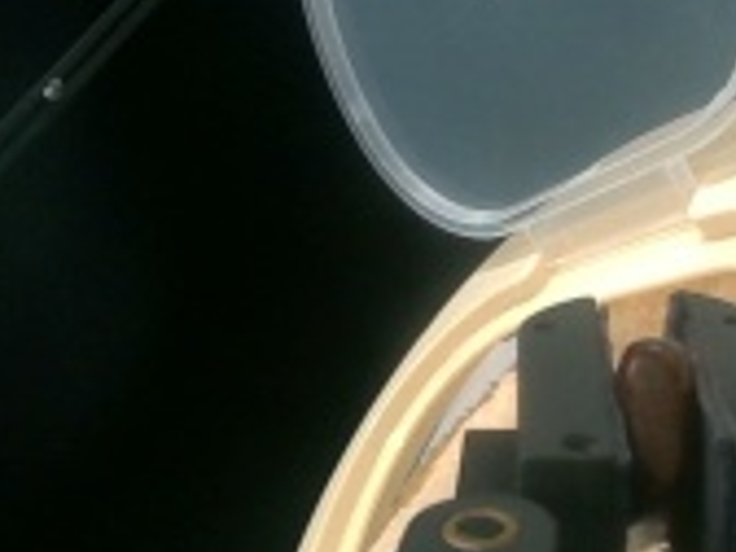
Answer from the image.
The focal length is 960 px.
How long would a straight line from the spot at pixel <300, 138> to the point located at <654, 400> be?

1.34 m

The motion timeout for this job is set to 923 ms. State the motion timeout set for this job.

923 ms

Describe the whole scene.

A pale, translucent container with its lid flipped open sits against a very dark background. At the lower right, dark grey blocky parts with small holes and a brown rounded object appear in front of or inside it. A thin dark strip with a small shiny spot crosses the top left corner.

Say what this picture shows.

It shows a blurry close-up of an open, pale plastic-looking container with dark grey blocky parts and a brown rounded object at the lower right.

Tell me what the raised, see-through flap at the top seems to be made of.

It seems to be made of translucent plastic.

